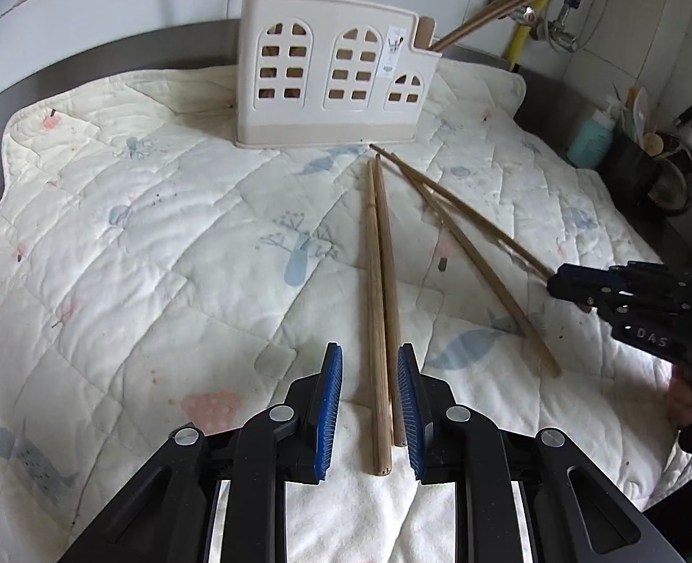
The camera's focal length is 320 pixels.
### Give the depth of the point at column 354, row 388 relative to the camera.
14.0 cm

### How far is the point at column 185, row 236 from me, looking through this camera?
18.2 cm

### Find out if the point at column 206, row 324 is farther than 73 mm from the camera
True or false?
true

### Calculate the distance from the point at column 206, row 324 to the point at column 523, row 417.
17.2 cm

